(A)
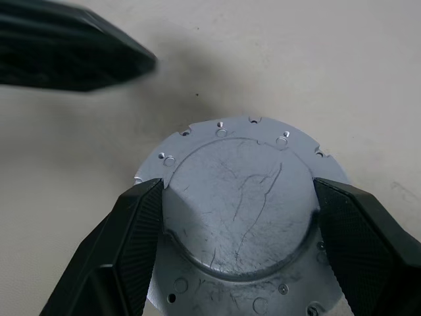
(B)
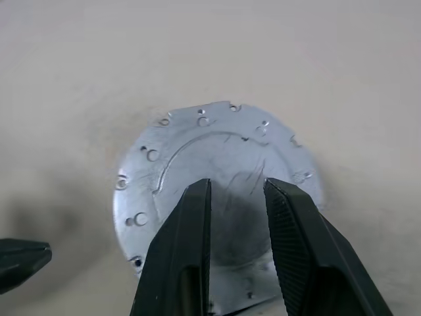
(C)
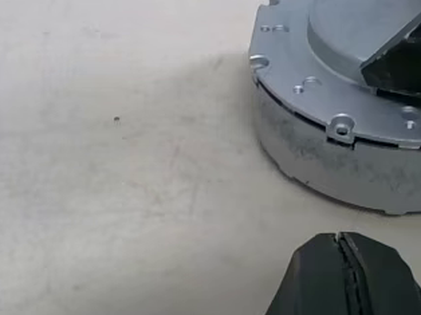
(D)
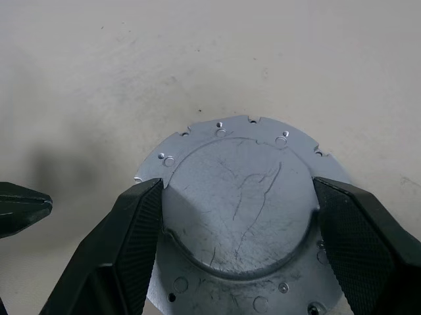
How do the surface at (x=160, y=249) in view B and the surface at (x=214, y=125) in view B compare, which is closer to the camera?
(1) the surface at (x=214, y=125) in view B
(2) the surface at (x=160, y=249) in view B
(2)
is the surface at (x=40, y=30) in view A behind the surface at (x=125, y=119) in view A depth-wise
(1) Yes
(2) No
(2)
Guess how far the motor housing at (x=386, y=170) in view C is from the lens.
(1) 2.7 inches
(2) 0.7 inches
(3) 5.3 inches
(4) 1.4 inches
(3)
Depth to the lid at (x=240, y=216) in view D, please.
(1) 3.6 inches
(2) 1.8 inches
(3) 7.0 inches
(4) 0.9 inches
(1)
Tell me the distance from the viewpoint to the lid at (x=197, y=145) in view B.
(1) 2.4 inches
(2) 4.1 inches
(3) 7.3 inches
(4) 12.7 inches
(2)
